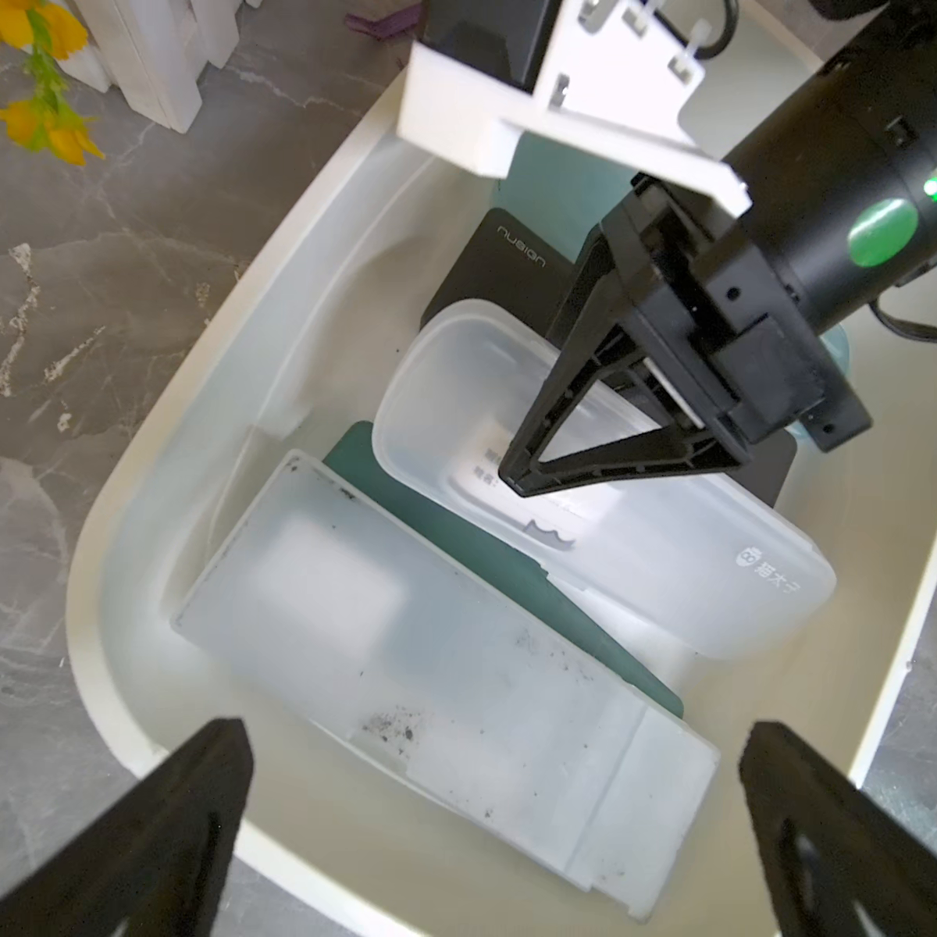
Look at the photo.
The black case @ (487, 268) is where the storage box @ (169, 486) has to end up. Which way does it move, left or right?
[1] right
[2] left
Answer: [1] right
In the camera's frame, what displacement brings the storage box @ (169, 486) to where the frosted rectangular case @ (422, 672) is? Give left/right, up/down and forward/back.
[1] left by 78 millimeters, down by 66 millimeters, forward by 25 millimeters
[2] left by 78 millimeters, up by 66 millimeters, forward by 25 millimeters
[3] right by 78 millimeters, up by 66 millimeters, forward by 25 millimeters
[4] right by 78 millimeters, down by 66 millimeters, forward by 25 millimeters
Answer: [4] right by 78 millimeters, down by 66 millimeters, forward by 25 millimeters
Relative to the photo, should the black case @ (487, 268) be pushed down or up so it arrives at the frosted rectangular case @ (422, 672)?
[1] up
[2] down
Answer: [2] down
